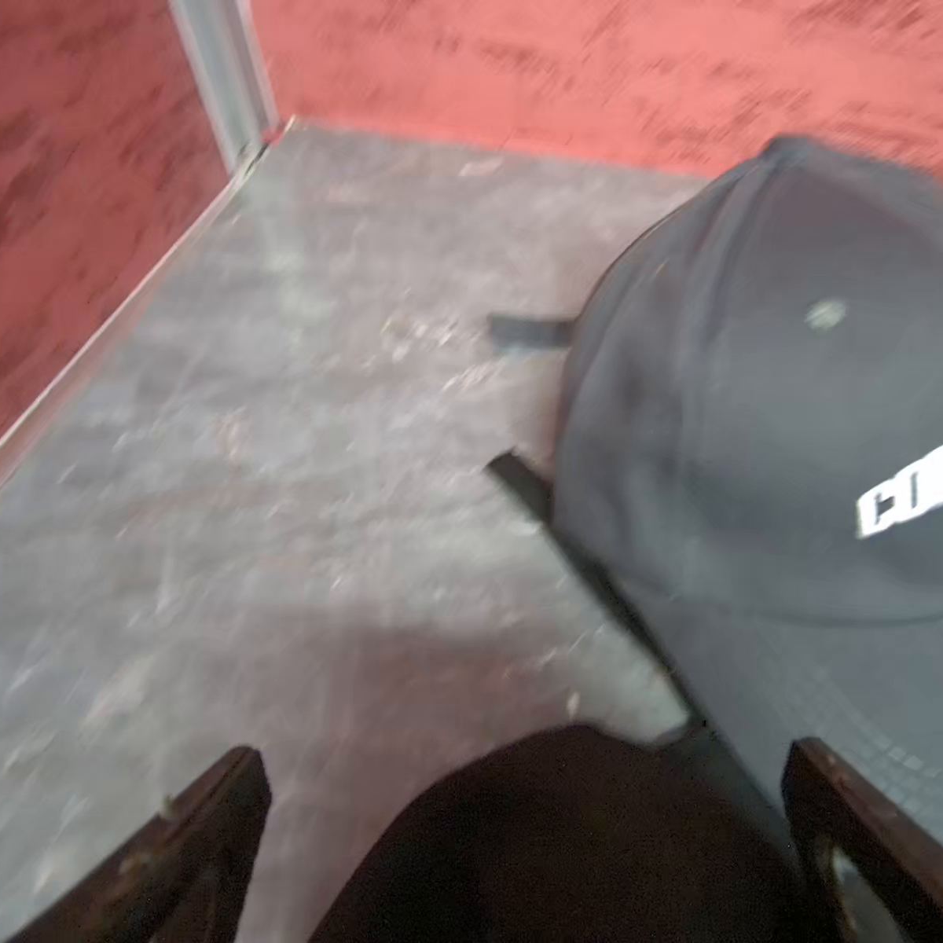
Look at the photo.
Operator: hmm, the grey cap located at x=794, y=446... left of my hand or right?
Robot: right
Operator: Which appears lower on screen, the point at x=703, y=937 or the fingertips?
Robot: the point at x=703, y=937
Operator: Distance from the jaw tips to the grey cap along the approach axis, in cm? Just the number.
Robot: 7.7
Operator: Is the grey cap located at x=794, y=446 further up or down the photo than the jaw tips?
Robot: up
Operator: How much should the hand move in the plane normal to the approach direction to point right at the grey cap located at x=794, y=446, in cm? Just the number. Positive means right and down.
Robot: [7.8, -2.4]
